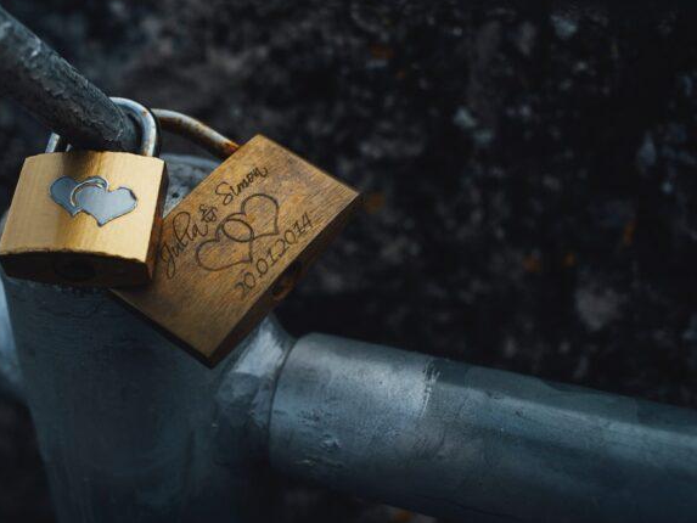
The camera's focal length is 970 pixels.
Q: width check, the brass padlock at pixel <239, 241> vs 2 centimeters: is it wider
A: yes
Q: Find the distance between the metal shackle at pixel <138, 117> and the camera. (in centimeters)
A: 21.6
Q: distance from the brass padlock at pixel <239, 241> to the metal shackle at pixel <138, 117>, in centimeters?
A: 3.6
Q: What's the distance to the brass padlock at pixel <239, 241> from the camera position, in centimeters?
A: 21.1
